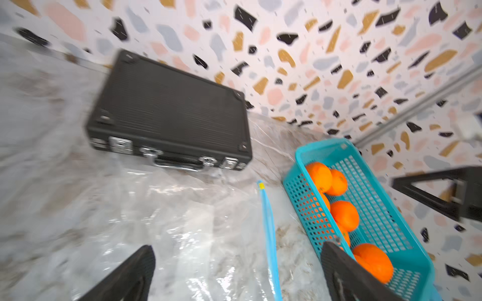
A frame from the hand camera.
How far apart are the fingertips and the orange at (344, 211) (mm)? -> About 414mm.
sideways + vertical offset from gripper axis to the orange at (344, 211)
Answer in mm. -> Right by 258mm / down by 209mm.
